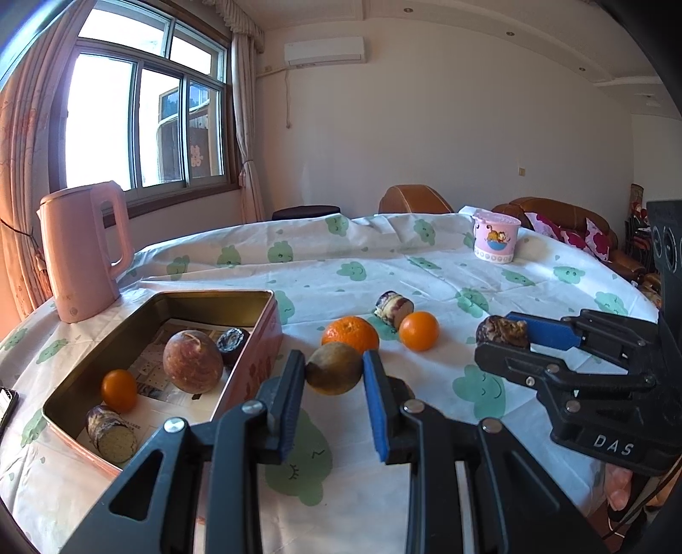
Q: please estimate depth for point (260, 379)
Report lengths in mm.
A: 178mm
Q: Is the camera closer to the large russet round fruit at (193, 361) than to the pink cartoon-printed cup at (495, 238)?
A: Yes
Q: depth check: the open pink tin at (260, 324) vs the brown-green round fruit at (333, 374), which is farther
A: The open pink tin
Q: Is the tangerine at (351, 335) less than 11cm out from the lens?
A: No
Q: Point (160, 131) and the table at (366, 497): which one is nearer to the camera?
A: The table at (366, 497)
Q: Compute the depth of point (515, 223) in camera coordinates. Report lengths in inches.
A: 15.5in
